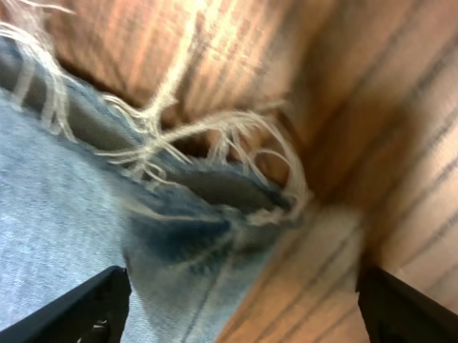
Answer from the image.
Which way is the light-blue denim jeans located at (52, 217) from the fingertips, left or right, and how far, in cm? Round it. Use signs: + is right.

-6

